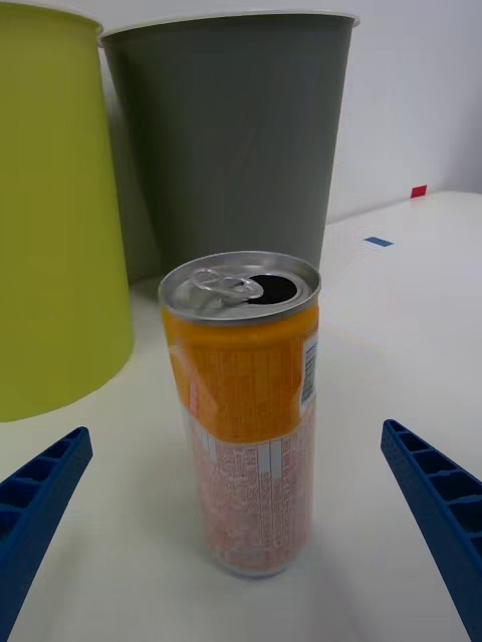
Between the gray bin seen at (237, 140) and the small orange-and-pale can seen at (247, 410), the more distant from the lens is the gray bin.
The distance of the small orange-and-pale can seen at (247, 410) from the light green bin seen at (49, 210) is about 6.8 inches.
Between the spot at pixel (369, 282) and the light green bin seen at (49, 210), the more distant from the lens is the spot at pixel (369, 282).
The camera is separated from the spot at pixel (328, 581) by 6.4 inches.
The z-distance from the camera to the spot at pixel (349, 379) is 11.3 inches.
